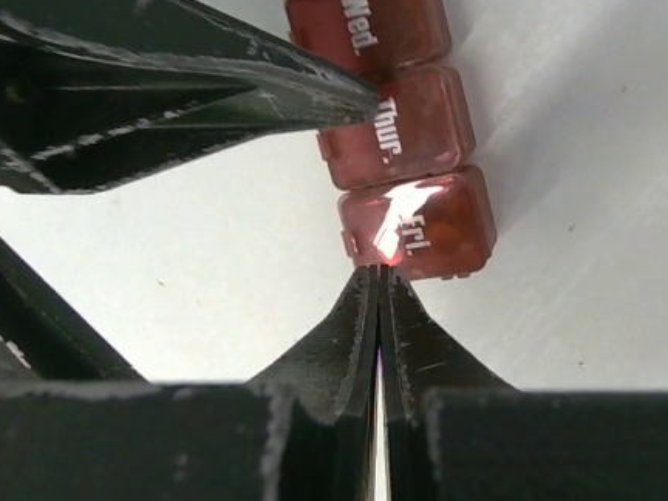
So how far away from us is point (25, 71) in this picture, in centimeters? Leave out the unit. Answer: 12
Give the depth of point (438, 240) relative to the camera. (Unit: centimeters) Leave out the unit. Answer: 16
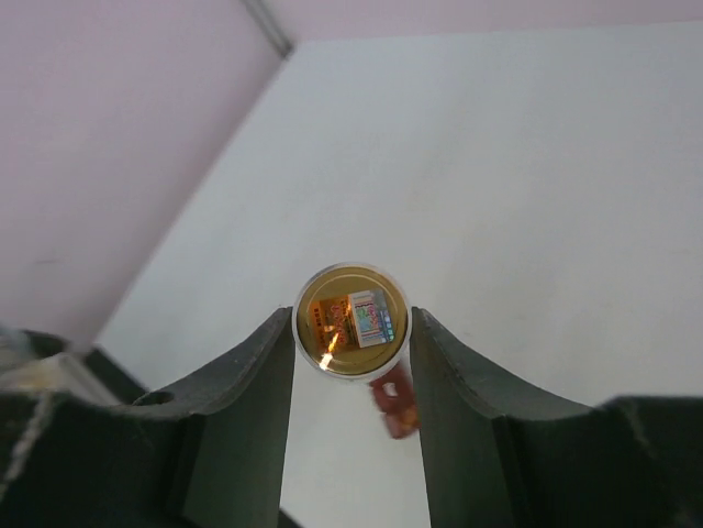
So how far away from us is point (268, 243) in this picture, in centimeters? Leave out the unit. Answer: 65
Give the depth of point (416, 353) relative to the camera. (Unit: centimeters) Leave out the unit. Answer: 13
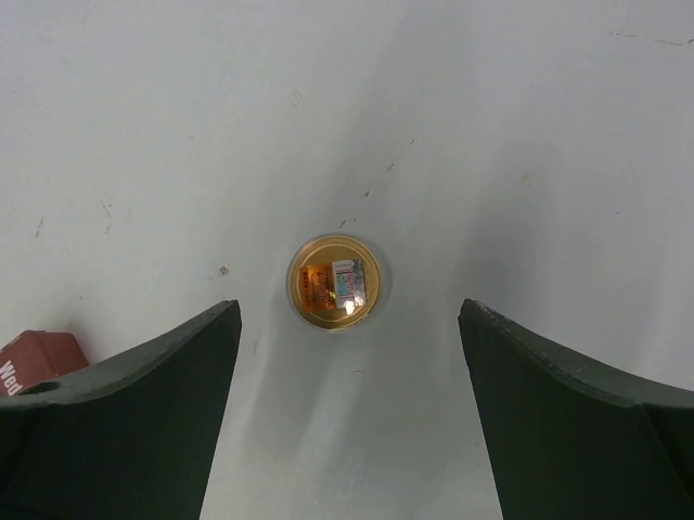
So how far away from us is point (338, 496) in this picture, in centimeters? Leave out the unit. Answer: 16
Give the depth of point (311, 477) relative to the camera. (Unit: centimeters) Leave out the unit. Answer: 17
